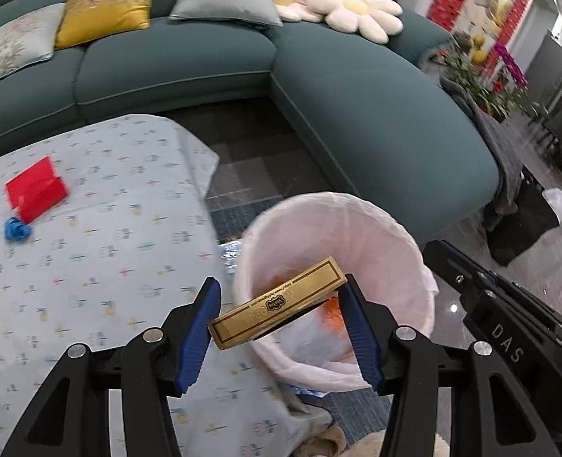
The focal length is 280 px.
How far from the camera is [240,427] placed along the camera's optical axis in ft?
0.71

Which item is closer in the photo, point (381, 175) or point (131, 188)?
point (131, 188)

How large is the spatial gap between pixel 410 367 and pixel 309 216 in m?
0.32

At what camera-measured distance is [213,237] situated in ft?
1.09

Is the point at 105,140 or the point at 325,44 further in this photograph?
the point at 325,44

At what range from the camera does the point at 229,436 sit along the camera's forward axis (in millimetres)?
209

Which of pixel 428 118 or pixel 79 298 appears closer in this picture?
pixel 79 298

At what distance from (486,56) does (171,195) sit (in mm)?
2826

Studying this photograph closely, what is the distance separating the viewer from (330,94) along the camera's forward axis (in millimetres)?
674

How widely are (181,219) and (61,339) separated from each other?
0.21 meters

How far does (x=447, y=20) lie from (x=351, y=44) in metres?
1.10

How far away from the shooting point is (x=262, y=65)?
2.713 ft

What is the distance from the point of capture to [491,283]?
0.13 meters

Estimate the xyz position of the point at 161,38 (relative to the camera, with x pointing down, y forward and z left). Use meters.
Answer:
(-0.625, 0.692, 0.402)

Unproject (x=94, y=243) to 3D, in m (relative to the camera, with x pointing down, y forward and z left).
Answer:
(0.022, 0.284, 0.230)

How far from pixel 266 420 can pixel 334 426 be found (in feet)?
1.45

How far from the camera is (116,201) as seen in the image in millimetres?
321

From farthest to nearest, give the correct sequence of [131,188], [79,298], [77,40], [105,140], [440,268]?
[77,40] → [105,140] → [131,188] → [79,298] → [440,268]

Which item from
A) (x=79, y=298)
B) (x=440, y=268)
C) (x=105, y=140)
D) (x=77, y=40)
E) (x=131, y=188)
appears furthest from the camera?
(x=77, y=40)

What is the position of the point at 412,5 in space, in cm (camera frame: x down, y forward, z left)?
(-133.2, 111.0, -81.1)

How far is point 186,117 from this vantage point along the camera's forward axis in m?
1.07

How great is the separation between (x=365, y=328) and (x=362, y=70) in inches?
35.15

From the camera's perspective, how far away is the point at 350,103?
0.65 meters
